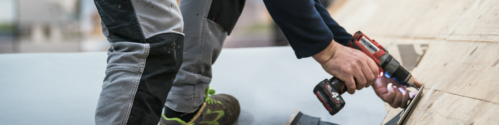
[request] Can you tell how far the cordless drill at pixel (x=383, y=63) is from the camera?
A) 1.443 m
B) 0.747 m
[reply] B
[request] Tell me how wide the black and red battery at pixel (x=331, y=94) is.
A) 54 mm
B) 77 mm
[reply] B
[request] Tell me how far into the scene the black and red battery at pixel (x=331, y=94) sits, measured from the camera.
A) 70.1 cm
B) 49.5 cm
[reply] A
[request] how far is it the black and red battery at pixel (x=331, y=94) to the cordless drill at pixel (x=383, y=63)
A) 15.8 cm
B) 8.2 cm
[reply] A
